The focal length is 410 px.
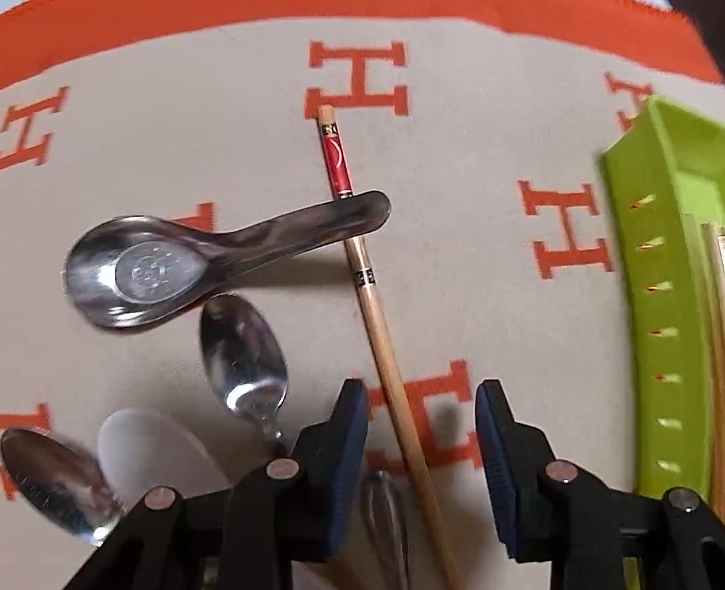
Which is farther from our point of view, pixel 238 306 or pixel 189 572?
pixel 238 306

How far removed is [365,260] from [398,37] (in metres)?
0.118

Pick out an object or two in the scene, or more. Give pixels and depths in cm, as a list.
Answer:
- fork [398,559]: 13.7 cm
- white ceramic spoon [156,459]: 12.6 cm
- wide metal soup spoon [148,274]: 13.6 cm
- wooden chopstick [398,426]: 14.6 cm
- beige cloth [485,56]: 18.1 cm
- smaller steel spoon [243,354]: 13.7 cm

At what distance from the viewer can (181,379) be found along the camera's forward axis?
0.462 feet

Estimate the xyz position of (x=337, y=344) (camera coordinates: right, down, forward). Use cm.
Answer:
(-0.9, 1.8, 15.0)

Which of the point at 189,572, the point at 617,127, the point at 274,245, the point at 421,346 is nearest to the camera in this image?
the point at 189,572

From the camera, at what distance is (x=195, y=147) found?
155 mm

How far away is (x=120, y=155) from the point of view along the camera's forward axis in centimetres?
15.1

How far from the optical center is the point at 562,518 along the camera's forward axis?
0.064 m

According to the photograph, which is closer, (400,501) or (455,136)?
(400,501)

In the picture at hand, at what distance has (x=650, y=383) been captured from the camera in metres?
0.152

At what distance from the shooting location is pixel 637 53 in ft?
0.665

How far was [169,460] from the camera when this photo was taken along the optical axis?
126mm

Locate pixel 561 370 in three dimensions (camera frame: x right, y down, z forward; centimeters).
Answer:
(8.3, 3.3, 15.8)

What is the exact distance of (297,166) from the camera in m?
0.159

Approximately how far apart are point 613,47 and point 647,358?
204 millimetres

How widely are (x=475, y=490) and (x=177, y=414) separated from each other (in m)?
0.118

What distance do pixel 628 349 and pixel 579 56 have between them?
174 millimetres
